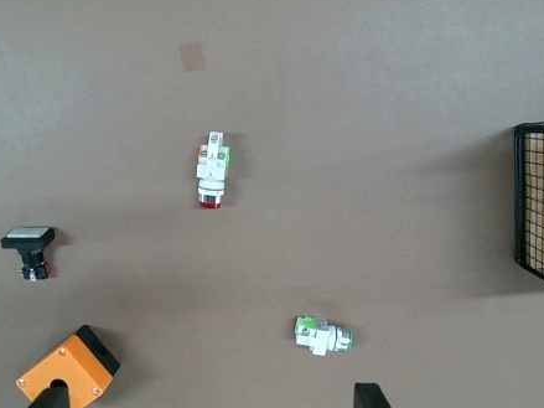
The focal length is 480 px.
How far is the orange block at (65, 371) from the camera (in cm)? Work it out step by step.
Actual size ≈ 7.1 cm
Edge pixels: (50, 353), (90, 402)
Size in pixels = sqrt((90 - 50)^2 + (402 - 353)^2) = 63 px
Distance = focal length * actual size / size in pixels = 480 * 7.1 / 63 = 54.1 cm
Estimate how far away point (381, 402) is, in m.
0.14
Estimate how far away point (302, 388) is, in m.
0.59
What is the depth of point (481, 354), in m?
0.57
